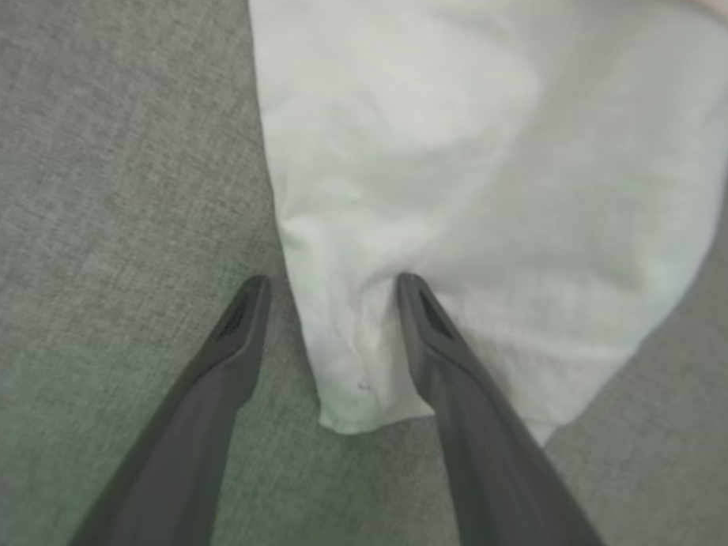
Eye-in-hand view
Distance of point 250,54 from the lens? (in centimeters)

8.0 cm

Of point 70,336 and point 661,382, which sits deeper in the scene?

point 661,382

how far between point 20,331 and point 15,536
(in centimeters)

4.9 cm

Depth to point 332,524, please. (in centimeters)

9.6 cm

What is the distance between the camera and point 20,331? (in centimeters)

7.5 cm

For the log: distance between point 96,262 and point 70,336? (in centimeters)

1.7 cm

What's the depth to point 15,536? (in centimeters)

7.9 cm

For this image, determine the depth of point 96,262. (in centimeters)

7.7 cm

